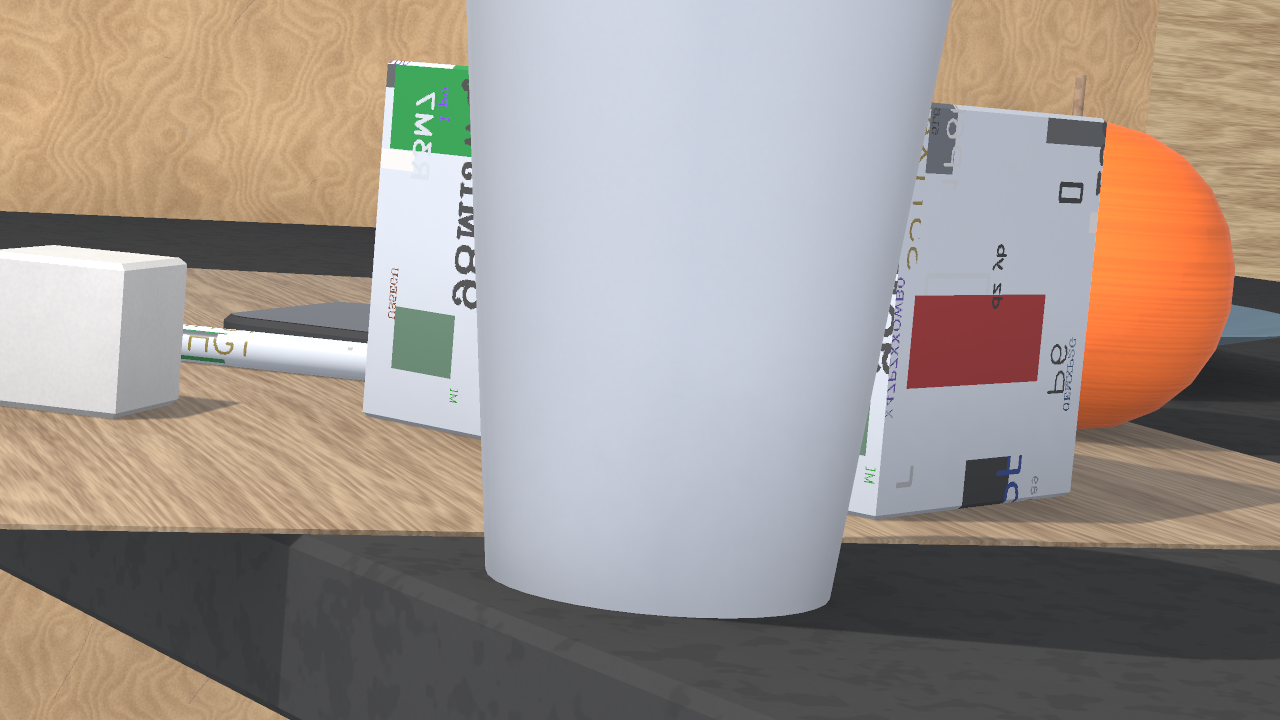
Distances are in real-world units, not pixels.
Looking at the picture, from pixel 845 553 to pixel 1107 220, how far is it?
180 millimetres

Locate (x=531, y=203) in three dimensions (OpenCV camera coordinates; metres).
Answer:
(-0.015, -0.021, 0.355)

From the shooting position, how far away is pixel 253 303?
0.763 m

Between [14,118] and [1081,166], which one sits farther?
[14,118]

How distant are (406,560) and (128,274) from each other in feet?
0.453

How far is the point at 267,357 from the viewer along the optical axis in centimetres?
59.5

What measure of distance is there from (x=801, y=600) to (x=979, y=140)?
4.93 inches

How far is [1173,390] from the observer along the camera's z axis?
596mm

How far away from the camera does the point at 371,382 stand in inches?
20.93

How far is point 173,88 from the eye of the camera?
1137mm

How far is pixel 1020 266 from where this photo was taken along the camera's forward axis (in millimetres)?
477

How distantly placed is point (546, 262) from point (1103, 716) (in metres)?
0.097

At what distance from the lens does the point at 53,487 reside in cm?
41.6

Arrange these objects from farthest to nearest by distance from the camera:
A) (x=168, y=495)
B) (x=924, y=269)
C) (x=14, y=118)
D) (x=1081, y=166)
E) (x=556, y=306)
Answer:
(x=14, y=118) > (x=1081, y=166) > (x=924, y=269) > (x=168, y=495) > (x=556, y=306)

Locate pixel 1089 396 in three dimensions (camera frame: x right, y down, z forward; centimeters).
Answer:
(10.2, 0.8, 58.6)

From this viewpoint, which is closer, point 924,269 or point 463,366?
point 924,269

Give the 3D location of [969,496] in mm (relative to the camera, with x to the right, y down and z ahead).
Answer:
(60, 25, 474)

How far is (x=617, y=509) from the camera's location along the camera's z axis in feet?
1.166

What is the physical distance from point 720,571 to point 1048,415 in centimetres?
15.1

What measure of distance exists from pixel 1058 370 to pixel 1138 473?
6.2 cm

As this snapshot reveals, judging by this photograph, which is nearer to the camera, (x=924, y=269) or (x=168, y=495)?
(x=168, y=495)

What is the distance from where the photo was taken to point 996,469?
0.480 meters

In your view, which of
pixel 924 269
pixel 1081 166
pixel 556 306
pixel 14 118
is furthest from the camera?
pixel 14 118
